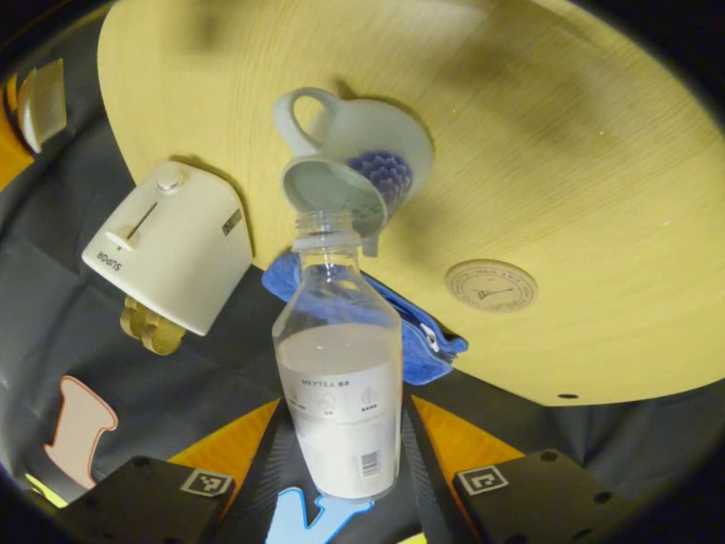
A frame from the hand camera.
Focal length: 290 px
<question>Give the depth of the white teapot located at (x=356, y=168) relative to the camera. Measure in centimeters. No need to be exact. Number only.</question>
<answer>13</answer>
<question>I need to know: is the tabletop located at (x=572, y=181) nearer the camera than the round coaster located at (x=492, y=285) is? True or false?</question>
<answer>true</answer>
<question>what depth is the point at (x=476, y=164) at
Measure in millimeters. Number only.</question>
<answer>172</answer>
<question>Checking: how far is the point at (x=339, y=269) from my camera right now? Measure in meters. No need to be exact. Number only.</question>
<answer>0.13</answer>
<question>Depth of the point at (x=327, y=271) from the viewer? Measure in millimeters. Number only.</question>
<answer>124</answer>
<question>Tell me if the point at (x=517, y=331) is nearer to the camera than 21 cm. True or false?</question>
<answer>false</answer>
